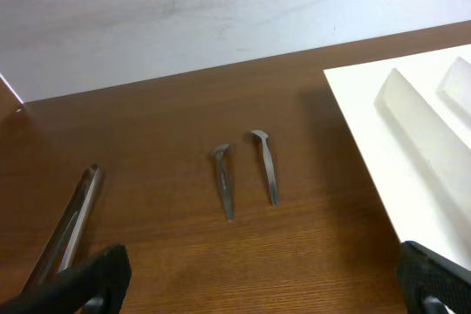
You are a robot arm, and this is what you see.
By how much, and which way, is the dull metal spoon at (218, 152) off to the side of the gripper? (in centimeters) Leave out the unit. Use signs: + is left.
6.2
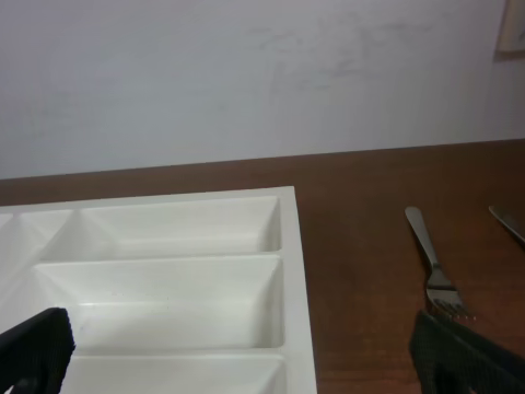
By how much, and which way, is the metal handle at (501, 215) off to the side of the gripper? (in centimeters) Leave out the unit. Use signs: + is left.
-29.8
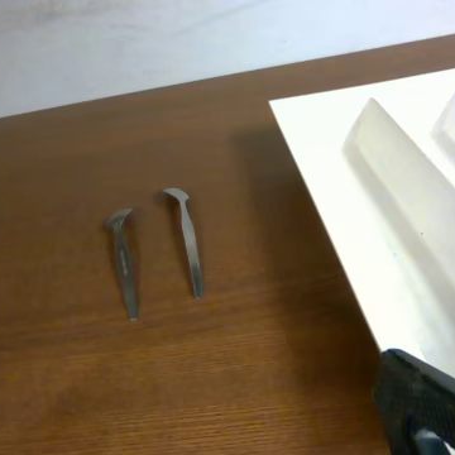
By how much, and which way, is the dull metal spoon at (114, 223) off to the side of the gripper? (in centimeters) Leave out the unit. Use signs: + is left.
6.4
